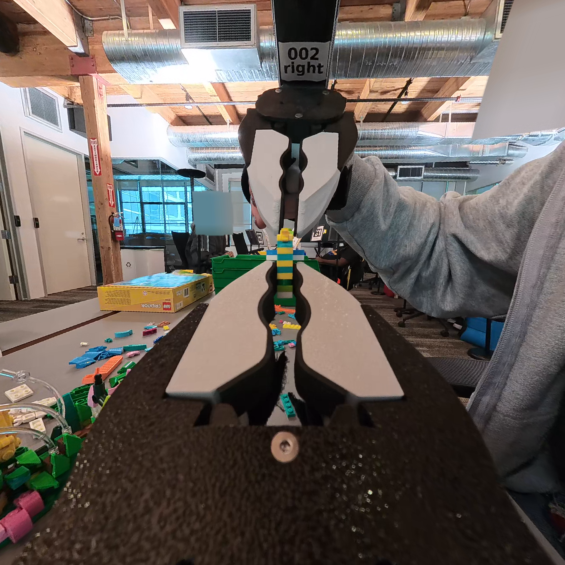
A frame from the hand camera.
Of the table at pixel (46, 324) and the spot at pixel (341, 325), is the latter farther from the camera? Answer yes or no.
no
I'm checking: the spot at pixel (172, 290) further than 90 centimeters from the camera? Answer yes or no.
no
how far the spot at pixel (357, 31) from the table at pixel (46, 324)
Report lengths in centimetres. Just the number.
309.3
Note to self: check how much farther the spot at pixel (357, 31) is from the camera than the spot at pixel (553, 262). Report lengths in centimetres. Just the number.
194.0
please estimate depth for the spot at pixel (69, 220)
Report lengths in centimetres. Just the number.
405.3
